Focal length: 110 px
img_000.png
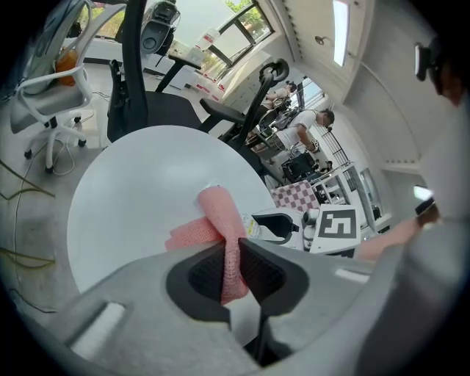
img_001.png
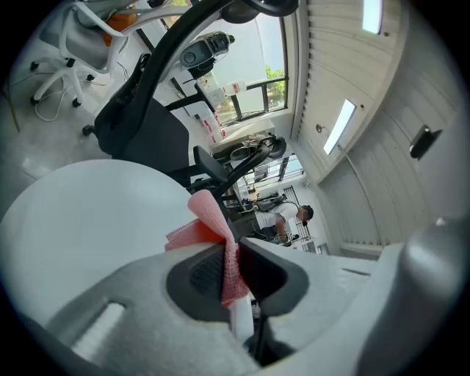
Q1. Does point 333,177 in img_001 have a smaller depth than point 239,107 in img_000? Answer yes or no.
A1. Yes

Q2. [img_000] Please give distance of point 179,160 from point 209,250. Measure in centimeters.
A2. Approx. 17.5 cm

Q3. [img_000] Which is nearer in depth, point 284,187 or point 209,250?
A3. Point 209,250

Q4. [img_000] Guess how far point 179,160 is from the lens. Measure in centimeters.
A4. Approx. 19.7 cm

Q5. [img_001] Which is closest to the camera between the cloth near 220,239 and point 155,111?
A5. The cloth near 220,239

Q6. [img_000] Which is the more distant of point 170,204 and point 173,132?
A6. Point 173,132

